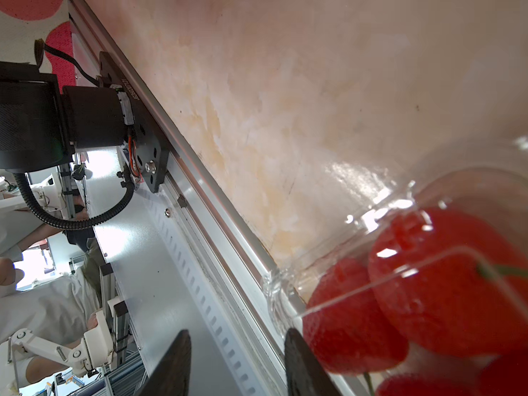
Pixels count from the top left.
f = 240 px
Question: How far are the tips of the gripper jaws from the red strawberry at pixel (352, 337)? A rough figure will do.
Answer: 43 millimeters

